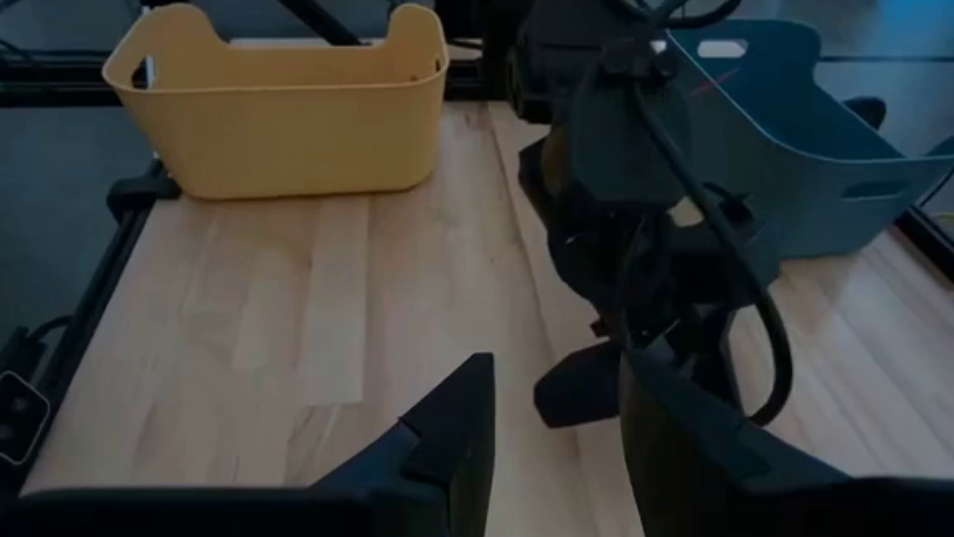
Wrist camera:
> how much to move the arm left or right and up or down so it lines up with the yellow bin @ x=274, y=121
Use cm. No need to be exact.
19 centimetres to the left and 2 centimetres up.
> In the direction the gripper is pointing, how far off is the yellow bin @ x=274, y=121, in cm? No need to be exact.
36 centimetres.
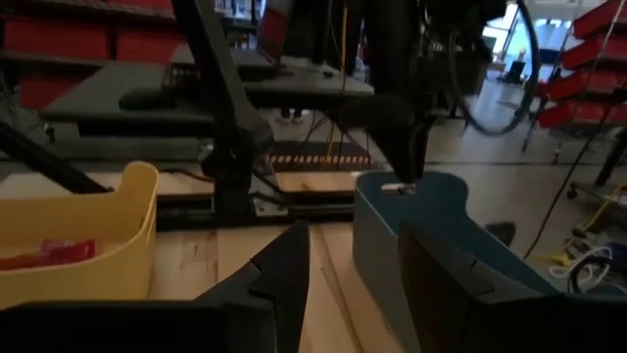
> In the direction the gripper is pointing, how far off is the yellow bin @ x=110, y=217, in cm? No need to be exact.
26 centimetres.
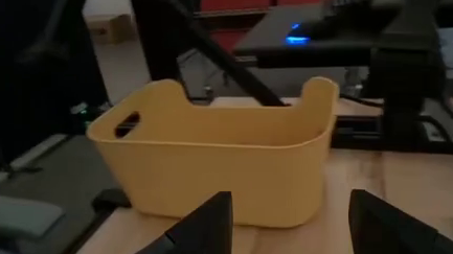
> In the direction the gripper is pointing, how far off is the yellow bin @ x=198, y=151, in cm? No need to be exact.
21 centimetres.
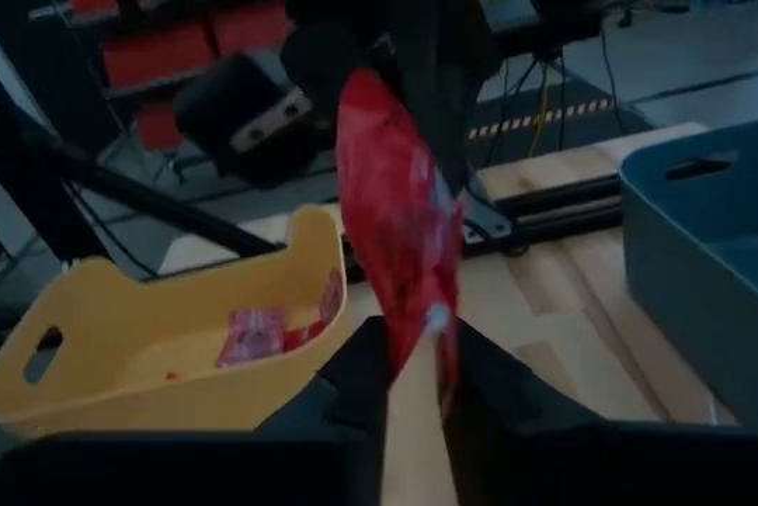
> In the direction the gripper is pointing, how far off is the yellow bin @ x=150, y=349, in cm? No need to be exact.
32 centimetres.
